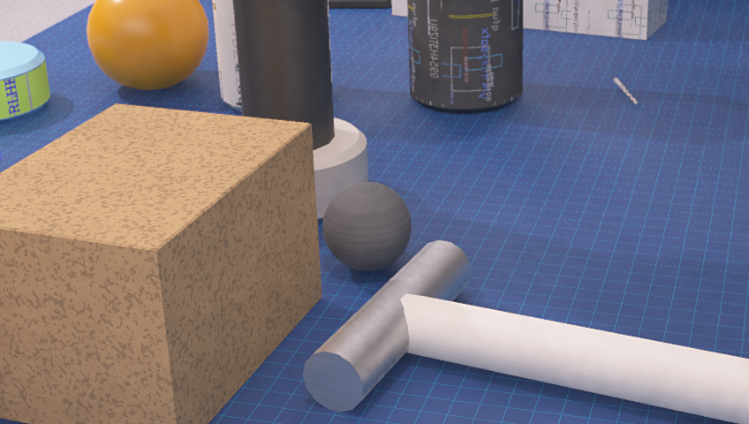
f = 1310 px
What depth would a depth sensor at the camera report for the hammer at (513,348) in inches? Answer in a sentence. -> The camera is separated from the hammer at (513,348) by 21 in.
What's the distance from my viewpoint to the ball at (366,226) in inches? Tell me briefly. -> The ball at (366,226) is at a depth of 24 in.
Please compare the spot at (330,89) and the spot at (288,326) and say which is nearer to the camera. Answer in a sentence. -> Of the spot at (288,326) and the spot at (330,89), the one nearer the lens is the spot at (288,326).
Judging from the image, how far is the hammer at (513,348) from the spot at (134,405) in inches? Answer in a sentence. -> The actual distance between the hammer at (513,348) and the spot at (134,405) is close to 6 in.
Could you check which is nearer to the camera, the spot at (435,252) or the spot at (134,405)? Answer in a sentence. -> Between the spot at (435,252) and the spot at (134,405), the lens is nearest to the spot at (134,405).
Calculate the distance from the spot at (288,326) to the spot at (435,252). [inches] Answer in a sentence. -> The straight-line distance between the spot at (288,326) and the spot at (435,252) is 3 in.
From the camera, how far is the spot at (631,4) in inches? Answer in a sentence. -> Looking through the camera, the spot at (631,4) is about 38 in away.
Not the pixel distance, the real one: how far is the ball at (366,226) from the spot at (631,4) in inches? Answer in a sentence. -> As the crow flies, the ball at (366,226) to the spot at (631,4) is 17 in.
